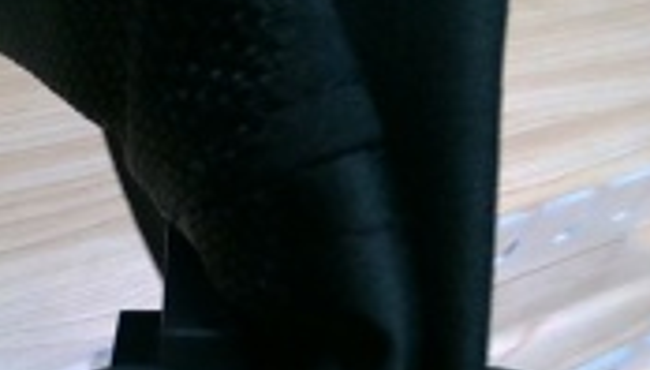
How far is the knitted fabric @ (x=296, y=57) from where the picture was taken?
Around 6.7 cm.
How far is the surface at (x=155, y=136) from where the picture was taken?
Around 7.1 cm.
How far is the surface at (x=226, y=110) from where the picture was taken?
Around 6.8 cm.
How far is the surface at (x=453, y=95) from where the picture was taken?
Around 7.1 cm.
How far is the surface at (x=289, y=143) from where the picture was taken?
Around 6.8 cm.
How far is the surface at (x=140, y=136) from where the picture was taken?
Around 7.2 cm.
